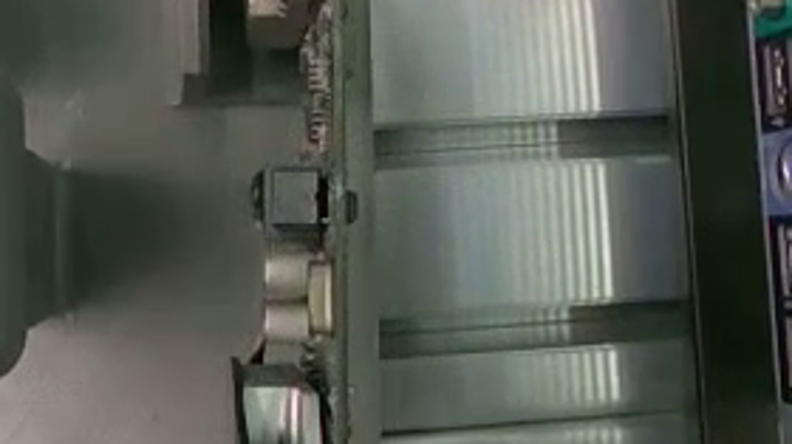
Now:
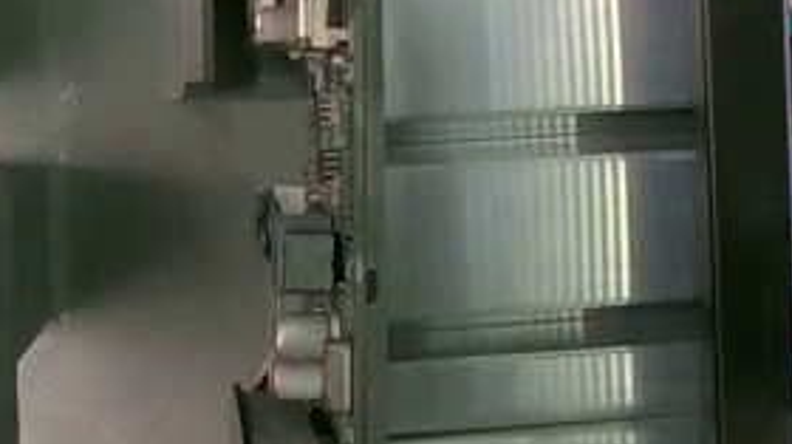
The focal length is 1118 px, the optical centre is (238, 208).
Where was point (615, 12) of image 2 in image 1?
[590, 25]
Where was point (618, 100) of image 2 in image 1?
[595, 107]
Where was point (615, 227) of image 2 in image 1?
[596, 228]
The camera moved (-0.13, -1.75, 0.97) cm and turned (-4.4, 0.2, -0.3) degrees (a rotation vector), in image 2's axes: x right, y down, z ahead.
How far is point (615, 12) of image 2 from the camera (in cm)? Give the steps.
In image 1: (590, 25)
Lens distortion: small
Corrected for the turn = (590, 25) rotated by (4.4, -0.2, 0.3) degrees = (592, -62)
Disparity in y = -62 - 12 = -74 px
Pixels from centre = -62 - 208 = -270 px
Depth = (focal length × move down - pixels from centre × move ahead) / disparity = (1118 × (-1.75) - (-270) × 0.97) / (-74) = (-1956.5 - (-261.9)) / (-74) = -1694.6 / (-74) = 22.9 cm
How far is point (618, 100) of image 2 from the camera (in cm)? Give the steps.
In image 1: (595, 107)
Lens distortion: small
Corrected for the turn = (595, 107) rotated by (4.4, -0.2, 0.3) degrees = (595, 22)
Disparity in y = 22 - 100 = -78 px
Pixels from centre = 22 - 208 = -186 px
Depth = (focal length × move down - pixels from centre × move ahead) / disparity = (1118 × (-1.75) - (-186) × 0.97) / (-78) = (-1956.5 - (-180.42)) / (-78) = -1776.08 / (-78) = 22.8 cm
